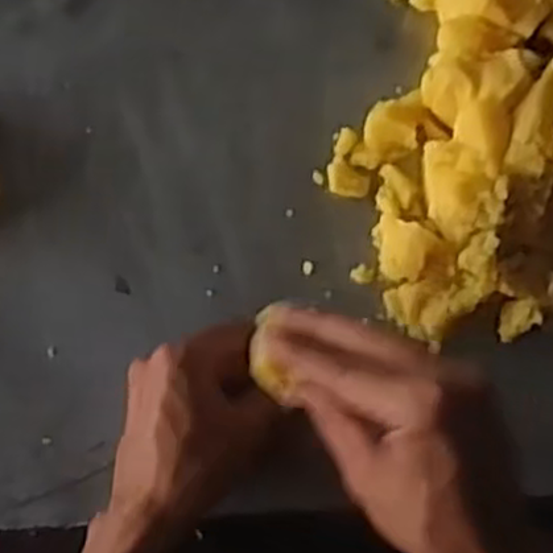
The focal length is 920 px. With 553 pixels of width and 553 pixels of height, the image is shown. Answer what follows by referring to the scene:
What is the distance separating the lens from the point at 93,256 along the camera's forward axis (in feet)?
1.758

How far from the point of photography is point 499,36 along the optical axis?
55.4 cm

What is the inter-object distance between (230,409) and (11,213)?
0.633 ft

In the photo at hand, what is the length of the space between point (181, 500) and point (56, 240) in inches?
7.40

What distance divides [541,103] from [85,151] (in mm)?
252

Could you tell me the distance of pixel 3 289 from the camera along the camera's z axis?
52.9 centimetres

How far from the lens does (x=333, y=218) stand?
55.2 centimetres

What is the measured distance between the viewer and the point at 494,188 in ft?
1.673

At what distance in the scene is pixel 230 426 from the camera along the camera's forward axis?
0.449m

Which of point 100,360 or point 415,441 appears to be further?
point 100,360

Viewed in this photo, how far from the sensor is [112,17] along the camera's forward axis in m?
0.578

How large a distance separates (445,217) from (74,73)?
0.236 meters

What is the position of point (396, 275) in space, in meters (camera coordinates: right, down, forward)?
(0.066, 0.000, 0.537)

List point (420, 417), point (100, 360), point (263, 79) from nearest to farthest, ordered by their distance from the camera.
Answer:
1. point (420, 417)
2. point (100, 360)
3. point (263, 79)

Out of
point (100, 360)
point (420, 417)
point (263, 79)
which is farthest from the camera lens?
point (263, 79)

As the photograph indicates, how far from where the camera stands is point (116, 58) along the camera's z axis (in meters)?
0.572

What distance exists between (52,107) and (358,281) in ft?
0.693

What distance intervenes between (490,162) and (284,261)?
120 millimetres

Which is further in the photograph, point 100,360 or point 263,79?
point 263,79

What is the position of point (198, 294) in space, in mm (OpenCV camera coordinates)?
(-45, 11, 532)

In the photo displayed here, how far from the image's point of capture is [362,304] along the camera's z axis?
536 mm

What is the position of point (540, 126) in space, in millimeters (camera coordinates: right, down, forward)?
(133, -74, 509)

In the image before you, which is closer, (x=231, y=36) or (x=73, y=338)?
(x=73, y=338)
